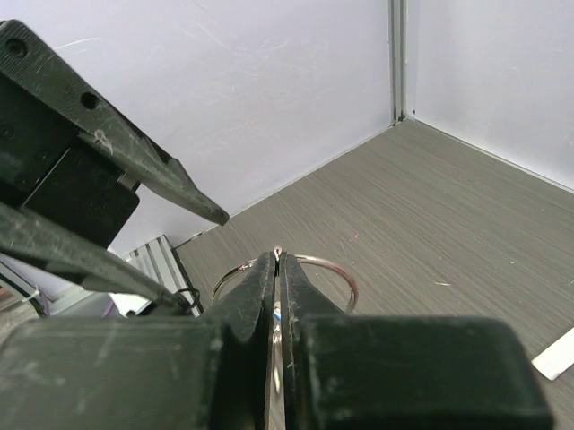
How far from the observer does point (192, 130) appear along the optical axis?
29.82 inches

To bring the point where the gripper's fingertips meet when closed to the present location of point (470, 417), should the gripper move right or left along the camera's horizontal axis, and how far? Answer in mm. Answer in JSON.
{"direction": "right", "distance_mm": 18}

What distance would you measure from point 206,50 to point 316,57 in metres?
0.257

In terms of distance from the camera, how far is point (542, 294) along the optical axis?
54.6cm

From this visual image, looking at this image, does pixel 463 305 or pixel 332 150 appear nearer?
pixel 463 305

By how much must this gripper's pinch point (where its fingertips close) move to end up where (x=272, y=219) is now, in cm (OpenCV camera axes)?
(-2.1, -1.6, 66.5)

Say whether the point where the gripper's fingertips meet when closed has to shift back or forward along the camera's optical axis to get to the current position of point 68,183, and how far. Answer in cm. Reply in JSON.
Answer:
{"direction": "forward", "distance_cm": 3.0}

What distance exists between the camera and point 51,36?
1.844 feet

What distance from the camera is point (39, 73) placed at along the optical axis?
14.8 centimetres

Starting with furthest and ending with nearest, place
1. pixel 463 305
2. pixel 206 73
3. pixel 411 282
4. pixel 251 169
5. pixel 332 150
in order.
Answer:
1. pixel 332 150
2. pixel 251 169
3. pixel 206 73
4. pixel 411 282
5. pixel 463 305

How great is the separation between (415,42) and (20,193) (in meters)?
0.910

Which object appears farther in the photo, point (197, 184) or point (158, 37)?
point (197, 184)

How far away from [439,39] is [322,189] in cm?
42.3

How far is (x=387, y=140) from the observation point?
926mm

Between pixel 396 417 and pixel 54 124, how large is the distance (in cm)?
19.4

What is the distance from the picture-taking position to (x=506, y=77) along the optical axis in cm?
69.2

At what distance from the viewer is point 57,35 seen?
565 millimetres

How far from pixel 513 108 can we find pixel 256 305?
0.822 meters

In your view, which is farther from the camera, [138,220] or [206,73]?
[138,220]

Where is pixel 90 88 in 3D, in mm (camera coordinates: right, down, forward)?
(-87, -59, 157)

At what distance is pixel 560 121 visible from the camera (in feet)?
2.119

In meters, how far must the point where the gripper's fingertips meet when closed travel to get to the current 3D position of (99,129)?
0.098

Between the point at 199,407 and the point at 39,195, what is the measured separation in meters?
0.176

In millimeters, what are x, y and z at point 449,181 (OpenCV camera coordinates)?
(366, -82, 766)

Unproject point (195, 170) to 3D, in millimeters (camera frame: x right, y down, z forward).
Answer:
(-201, -112, 812)

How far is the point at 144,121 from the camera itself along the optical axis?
70.0cm

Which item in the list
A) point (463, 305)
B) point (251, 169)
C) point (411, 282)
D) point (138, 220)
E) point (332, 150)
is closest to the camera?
point (463, 305)
